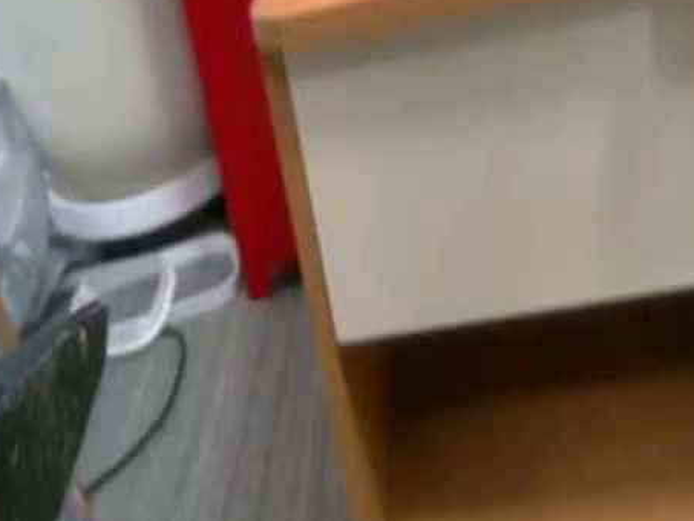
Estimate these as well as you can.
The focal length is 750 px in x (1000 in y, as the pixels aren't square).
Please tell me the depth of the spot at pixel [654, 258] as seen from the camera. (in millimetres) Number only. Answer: 428
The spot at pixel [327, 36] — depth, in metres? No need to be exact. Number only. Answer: 0.37
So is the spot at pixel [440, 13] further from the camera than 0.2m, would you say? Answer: Yes.
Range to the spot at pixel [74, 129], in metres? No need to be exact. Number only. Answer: 1.06
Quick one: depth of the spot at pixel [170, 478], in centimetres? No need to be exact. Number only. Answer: 83
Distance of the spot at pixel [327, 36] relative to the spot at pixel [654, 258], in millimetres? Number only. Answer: 210
